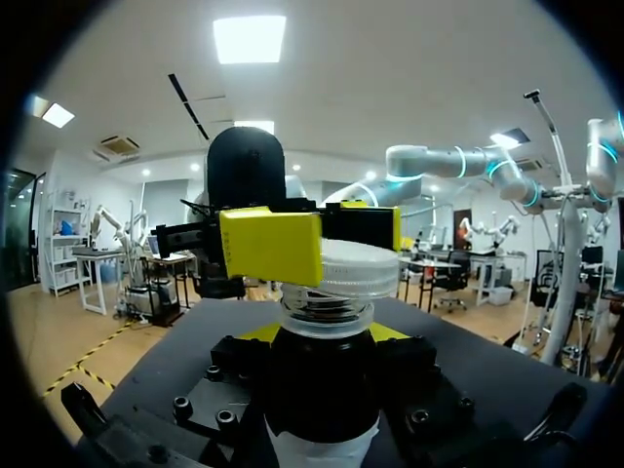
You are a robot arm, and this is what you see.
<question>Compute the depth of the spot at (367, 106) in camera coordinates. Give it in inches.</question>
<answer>Approx. 79.7 inches</answer>
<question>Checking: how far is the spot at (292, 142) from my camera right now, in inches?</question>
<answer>Approx. 121.1 inches</answer>
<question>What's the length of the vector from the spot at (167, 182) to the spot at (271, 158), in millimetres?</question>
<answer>Approx. 5410 millimetres</answer>
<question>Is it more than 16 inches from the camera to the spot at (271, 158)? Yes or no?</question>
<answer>No</answer>
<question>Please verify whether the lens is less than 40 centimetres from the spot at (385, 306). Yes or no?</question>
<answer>No</answer>
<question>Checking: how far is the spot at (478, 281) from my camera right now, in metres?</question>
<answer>Approx. 3.390 metres</answer>
